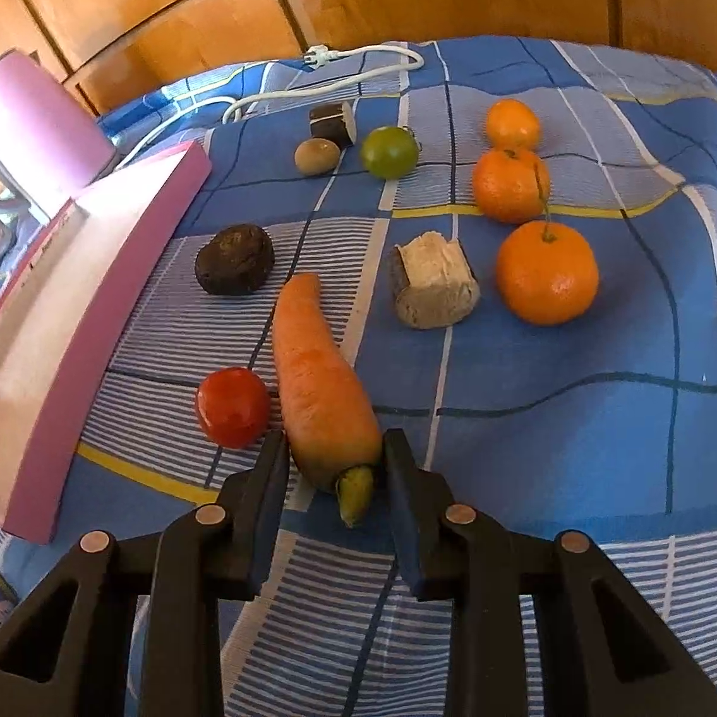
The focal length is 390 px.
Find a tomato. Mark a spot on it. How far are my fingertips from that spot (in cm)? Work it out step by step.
Where the fingertips would meet: pixel (336, 442), depth ≈ 12.9 cm
Tomato: pixel (232, 406), depth ≈ 13.0 cm
Ahead = object depth − fingertip depth = 13.0 − 12.9 = 0.1 cm
Right of the fingertips ≈ -3.6 cm
Down from the fingertips ≈ -1.2 cm
Distance = √(ahead² + right² + down²) = √(0.1² + (-3.6)² + (-1.2)²) = 3.8 cm
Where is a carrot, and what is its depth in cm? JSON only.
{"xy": [319, 382], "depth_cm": 11.8}
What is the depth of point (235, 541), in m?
0.072
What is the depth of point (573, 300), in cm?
11.4
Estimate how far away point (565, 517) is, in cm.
8.6
